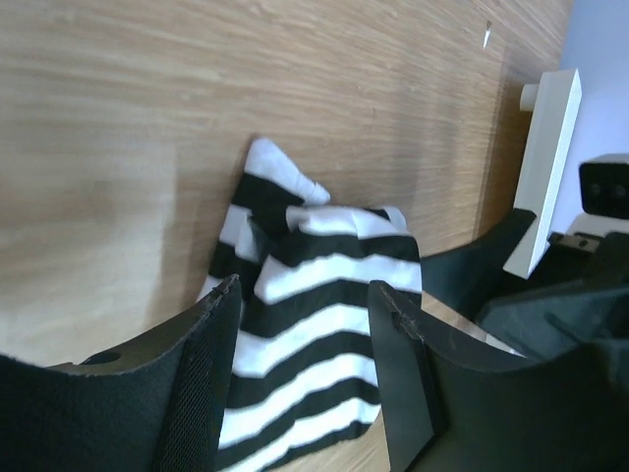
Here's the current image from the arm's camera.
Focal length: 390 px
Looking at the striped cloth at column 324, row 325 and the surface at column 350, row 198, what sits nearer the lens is the striped cloth at column 324, row 325.
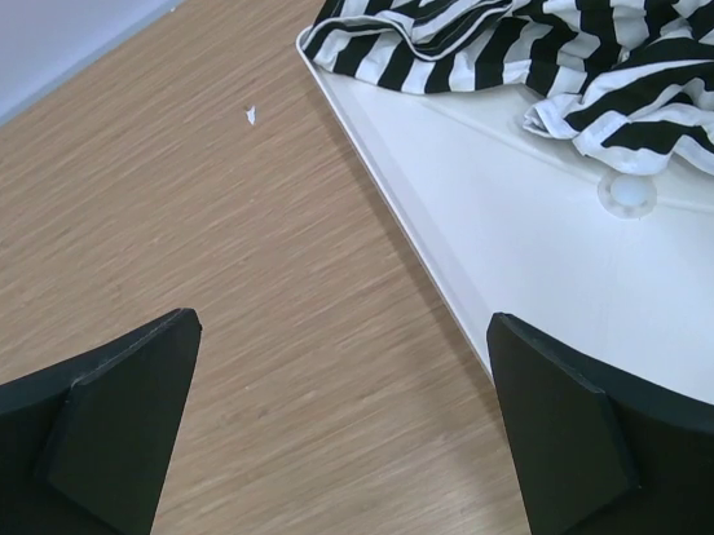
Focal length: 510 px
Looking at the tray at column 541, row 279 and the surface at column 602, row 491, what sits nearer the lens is the surface at column 602, row 491.
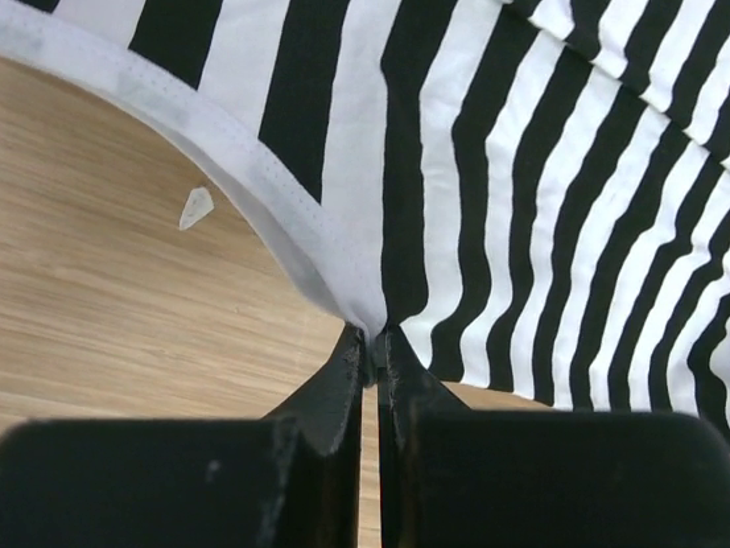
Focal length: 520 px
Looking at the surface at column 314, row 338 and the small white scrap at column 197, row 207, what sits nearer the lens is the small white scrap at column 197, row 207.
